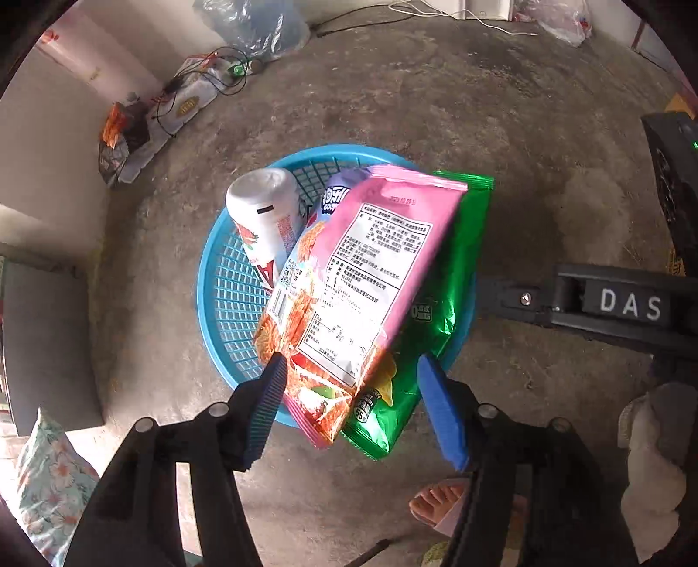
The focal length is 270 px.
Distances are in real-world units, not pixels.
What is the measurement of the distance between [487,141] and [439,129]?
98 millimetres

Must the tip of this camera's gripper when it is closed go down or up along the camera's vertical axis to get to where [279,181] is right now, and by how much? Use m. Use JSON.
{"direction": "up", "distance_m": 0.126}

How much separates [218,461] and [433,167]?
0.498m

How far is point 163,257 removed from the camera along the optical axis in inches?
21.38

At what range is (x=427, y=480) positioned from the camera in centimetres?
35.5

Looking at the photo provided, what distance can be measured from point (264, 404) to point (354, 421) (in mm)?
82

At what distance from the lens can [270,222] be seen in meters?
0.206

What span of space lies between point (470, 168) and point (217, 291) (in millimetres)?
450

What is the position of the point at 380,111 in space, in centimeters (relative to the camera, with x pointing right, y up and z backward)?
(6.6, 38.4, -47.0)

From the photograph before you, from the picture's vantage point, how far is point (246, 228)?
20.8 centimetres

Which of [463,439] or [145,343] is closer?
[463,439]

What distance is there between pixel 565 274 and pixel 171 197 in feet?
2.581

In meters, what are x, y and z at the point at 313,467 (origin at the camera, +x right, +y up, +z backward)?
(-0.062, -0.306, -0.398)

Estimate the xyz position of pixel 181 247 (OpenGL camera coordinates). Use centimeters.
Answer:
(-39.0, 10.7, -53.1)

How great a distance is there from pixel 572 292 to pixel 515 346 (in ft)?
1.085

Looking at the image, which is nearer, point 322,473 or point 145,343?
point 322,473

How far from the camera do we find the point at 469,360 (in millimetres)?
373

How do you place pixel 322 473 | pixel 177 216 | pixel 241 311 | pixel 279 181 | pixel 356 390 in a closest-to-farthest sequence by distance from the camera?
pixel 356 390
pixel 279 181
pixel 241 311
pixel 322 473
pixel 177 216

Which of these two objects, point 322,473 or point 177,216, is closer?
point 322,473

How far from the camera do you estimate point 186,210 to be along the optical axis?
54.7 cm

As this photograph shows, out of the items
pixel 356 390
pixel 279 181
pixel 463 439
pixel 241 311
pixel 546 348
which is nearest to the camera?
pixel 463 439

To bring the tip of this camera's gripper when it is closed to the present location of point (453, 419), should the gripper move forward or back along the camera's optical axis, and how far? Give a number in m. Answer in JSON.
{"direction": "back", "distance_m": 0.053}

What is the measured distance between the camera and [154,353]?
512 mm

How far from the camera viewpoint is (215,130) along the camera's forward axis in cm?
57.7

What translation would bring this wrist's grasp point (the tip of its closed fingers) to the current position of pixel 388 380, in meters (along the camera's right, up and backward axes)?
(0.024, -0.016, -0.020)

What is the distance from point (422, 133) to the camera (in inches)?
17.46

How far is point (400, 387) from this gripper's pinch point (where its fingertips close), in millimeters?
42
